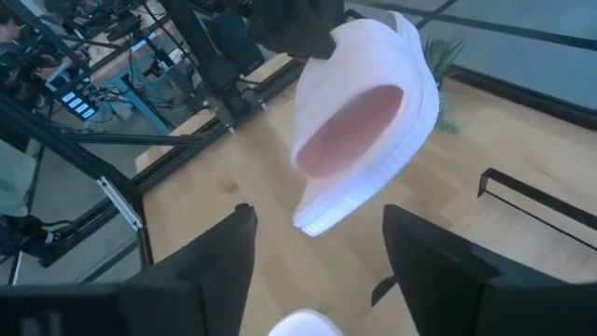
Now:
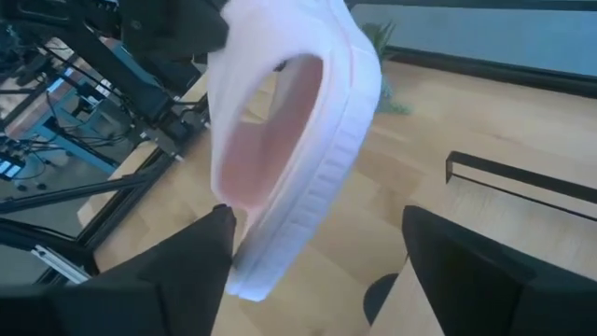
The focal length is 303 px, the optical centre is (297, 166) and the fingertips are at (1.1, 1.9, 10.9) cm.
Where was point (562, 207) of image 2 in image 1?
[586, 242]
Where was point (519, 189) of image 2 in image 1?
[547, 216]
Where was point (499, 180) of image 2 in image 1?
[530, 204]
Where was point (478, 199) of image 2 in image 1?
[505, 219]
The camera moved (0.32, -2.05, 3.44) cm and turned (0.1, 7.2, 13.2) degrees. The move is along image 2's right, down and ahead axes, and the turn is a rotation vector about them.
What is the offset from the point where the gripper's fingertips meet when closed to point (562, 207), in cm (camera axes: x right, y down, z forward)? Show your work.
Match in image 1: (586, 242)
Lens distortion: small
Corrected for the turn = (586, 242) rotated by (-0.1, -7.2, -13.2) degrees = (529, 178)
Shift in x = 529 - 562 = -33 px
Pixels from centre = 529 - 297 = 232 px
Depth = (focal length × move right - pixels from centre × move ahead) / shift = (303 × 0.32 - 232 × 3.44) / (-33) = (96.96 - 798.08) / (-33) = -701.12 / (-33) = 21.2 cm
Right of the camera ≈ 18.8 cm
Down from the camera ≈ 2.9 cm
Offset = (right, down, depth) - fingertips = (18.8, 2.9, 21.2) - (1.1, 1.9, 10.9) = (17.7, 1.0, 10.3) cm
Between the fingers? no
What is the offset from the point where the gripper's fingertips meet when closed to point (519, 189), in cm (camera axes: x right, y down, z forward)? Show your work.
Match in image 1: (547, 216)
Lens distortion: small
Corrected for the turn = (547, 216) rotated by (-0.1, -7.2, -13.2) degrees = (493, 163)
Shift in x = 493 - 519 = -26 px
Pixels from centre = 493 - 297 = 196 px
Depth = (focal length × move right - pixels from centre × move ahead) / shift = (303 × 0.32 - 196 × 3.44) / (-26) = (96.96 - 674.24) / (-26) = -577.28 / (-26) = 22.2 cm
Right of the camera ≈ 16.5 cm
Down from the camera ≈ 1.7 cm
Offset = (right, down, depth) - fingertips = (16.5, 1.7, 22.2) - (1.1, 1.9, 10.9) = (15.4, -0.2, 11.3) cm
Between the fingers? no
